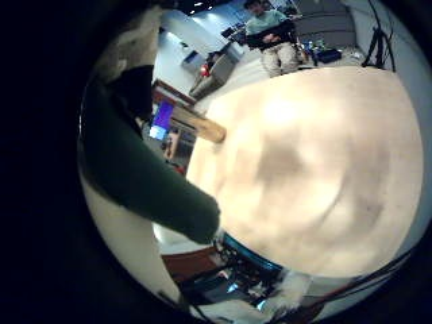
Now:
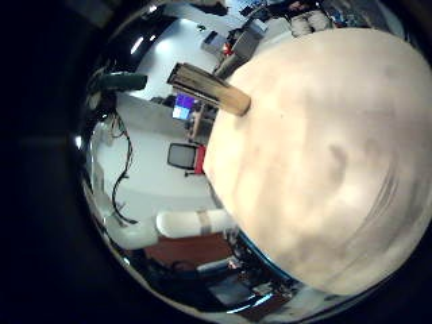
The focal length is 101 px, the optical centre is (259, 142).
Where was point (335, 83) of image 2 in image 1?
[280, 123]
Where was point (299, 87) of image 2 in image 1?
[258, 125]
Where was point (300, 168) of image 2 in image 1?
[259, 178]
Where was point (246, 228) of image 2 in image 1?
[228, 228]
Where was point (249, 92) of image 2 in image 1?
[224, 125]
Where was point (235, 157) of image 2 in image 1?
[215, 175]
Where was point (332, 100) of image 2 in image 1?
[277, 135]
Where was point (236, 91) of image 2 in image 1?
[215, 125]
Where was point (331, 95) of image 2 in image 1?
[276, 131]
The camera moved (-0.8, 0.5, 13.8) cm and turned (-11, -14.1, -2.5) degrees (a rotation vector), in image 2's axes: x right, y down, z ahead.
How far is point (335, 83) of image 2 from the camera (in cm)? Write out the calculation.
In image 1: (280, 123)
Lens distortion: too large to triangulate
Estimated depth ≈ 17.3 cm
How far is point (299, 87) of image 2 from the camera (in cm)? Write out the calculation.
In image 1: (258, 125)
Lens distortion: too large to triangulate
Estimated depth ≈ 24.3 cm
